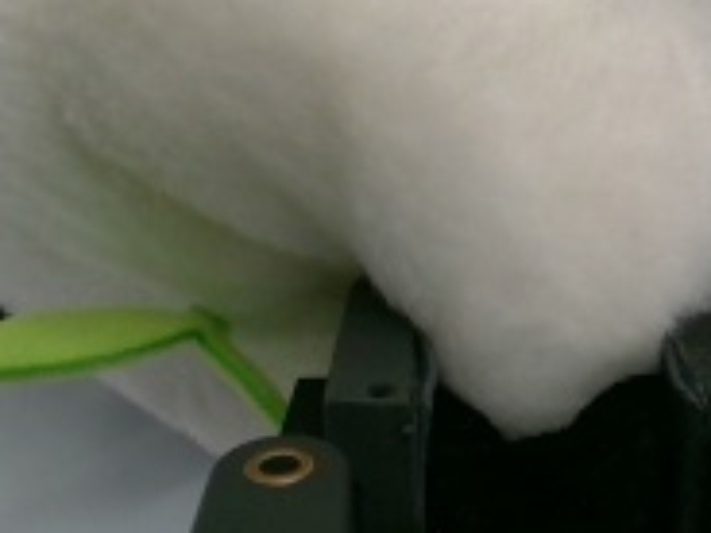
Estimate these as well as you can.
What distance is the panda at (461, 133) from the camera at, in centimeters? 7.8cm
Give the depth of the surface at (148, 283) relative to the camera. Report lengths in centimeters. 11.5cm
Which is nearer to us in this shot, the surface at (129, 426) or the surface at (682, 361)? The surface at (682, 361)
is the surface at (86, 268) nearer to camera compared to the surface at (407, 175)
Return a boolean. False
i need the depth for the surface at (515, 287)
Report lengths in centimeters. 8.2cm
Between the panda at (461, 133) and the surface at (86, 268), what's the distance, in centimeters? 6.1cm
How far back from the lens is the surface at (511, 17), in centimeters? 7.6cm
